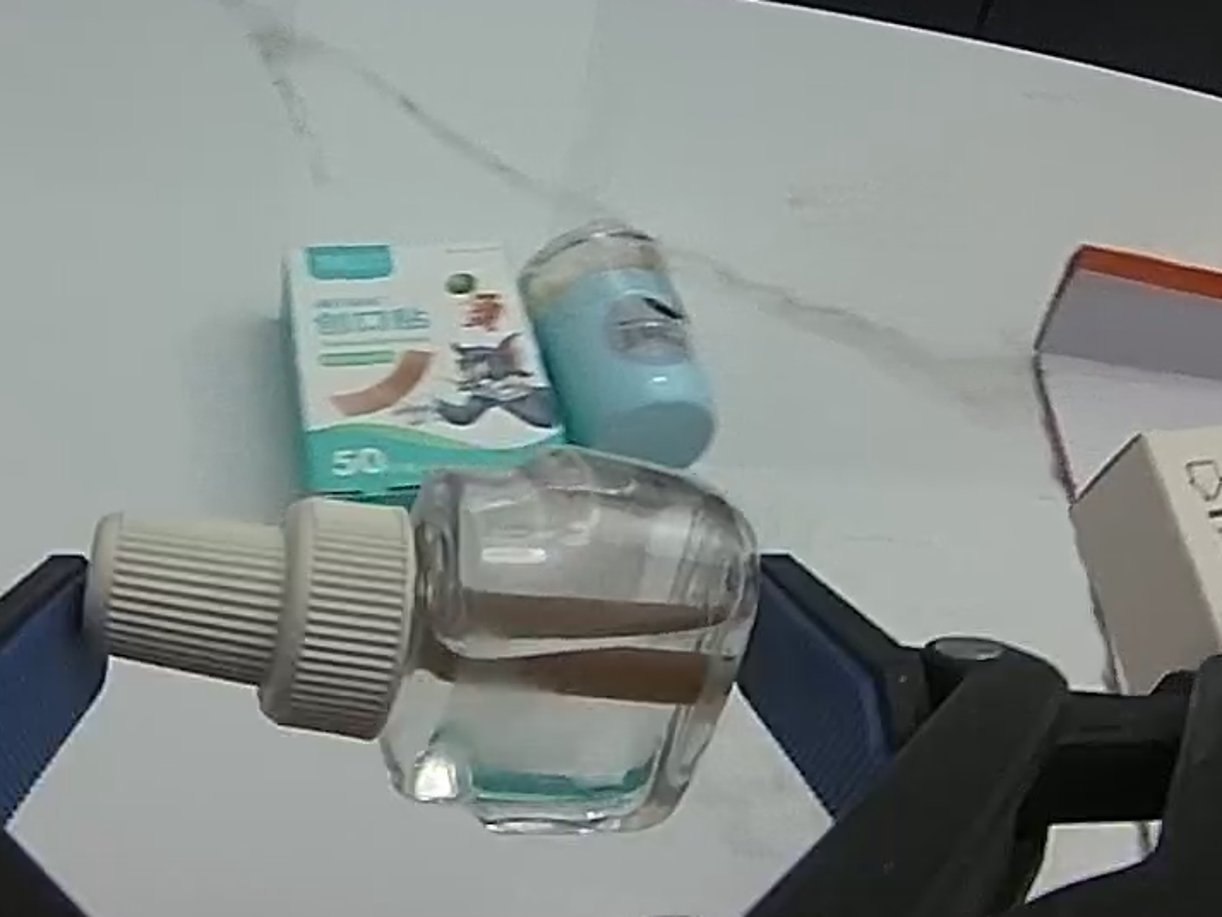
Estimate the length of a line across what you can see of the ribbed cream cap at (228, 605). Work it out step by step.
Physical size ≈ 3.3 cm
Edges: (88, 590), (409, 625)
Size in the image = sqrt((409 - 88)^2 + (625 - 590)^2) = 323 px
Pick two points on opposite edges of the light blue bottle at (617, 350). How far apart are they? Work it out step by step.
Physical size ≈ 4.2 cm
Edges: (548, 374), (686, 327)
Size in the image = sqrt((686 - 548)^2 + (374 - 327)^2) = 146 px
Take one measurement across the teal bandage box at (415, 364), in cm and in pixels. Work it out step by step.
Physical size ≈ 6.9 cm
Edges: (295, 377), (537, 352)
Size in the image = sqrt((537 - 295)^2 + (377 - 352)^2) = 243 px
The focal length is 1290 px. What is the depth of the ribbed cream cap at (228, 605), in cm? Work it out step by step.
Distance = focal length * physical size / size in the image = 1290 * 3.3 / 323 = 13.2 cm
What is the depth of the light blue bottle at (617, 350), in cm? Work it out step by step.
Distance = focal length * physical size / size in the image = 1290 * 4.2 / 146 = 37.1 cm
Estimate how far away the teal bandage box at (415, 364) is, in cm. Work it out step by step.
Distance = focal length * physical size / size in the image = 1290 * 6.9 / 243 = 36.6 cm
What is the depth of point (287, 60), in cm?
53.2
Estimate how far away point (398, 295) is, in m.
0.381
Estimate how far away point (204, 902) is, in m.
0.266
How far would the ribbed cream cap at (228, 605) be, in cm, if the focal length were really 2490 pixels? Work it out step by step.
Distance = focal length * physical size / size in the image = 2490 * 3.3 / 323 = 25.4 cm
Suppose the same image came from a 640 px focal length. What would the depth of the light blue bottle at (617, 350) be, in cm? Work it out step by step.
Distance = focal length * physical size / size in the image = 640 * 4.2 / 146 = 18.4 cm
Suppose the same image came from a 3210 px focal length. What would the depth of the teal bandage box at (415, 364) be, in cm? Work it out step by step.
Distance = focal length * physical size / size in the image = 3210 * 6.9 / 243 = 91.1 cm
